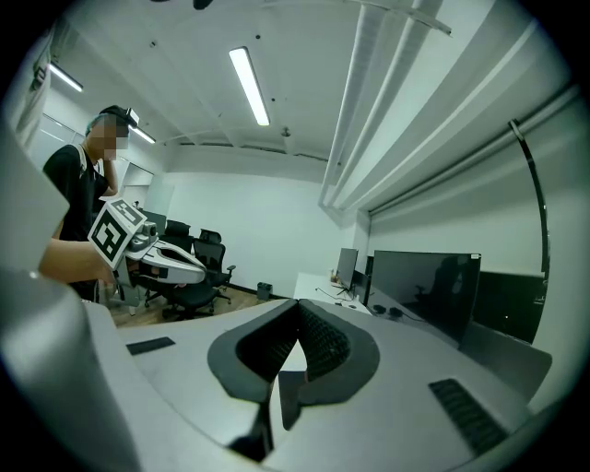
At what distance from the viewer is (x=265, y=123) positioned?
70.60 inches

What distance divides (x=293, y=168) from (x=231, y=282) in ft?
9.41

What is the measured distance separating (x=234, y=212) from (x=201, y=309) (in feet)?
6.67

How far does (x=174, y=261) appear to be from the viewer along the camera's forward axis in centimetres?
17.7

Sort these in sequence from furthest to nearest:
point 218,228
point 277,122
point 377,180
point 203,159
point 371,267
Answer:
point 203,159, point 218,228, point 277,122, point 371,267, point 377,180

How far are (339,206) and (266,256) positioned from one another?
175.7cm

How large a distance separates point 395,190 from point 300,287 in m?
1.33

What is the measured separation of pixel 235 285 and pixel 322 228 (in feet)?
7.25

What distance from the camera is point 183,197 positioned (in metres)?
3.21

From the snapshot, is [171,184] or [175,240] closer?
[175,240]

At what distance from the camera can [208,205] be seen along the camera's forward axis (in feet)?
10.07

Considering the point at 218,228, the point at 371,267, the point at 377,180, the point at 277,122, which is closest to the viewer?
the point at 377,180

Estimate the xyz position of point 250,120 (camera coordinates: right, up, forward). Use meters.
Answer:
(-0.944, 2.379, 2.414)

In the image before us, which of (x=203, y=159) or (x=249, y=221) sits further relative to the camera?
(x=203, y=159)

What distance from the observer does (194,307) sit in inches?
44.59

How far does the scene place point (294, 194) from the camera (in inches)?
112.80

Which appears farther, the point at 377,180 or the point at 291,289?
the point at 291,289

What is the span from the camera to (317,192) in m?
2.82

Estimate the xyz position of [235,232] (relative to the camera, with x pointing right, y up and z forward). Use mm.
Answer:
(-1297, 4, 2916)

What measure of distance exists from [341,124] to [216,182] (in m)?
3.30

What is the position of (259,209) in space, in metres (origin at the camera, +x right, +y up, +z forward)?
(-0.757, 0.495, 2.909)

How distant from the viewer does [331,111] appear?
1798 millimetres

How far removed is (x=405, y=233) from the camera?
1.03 m
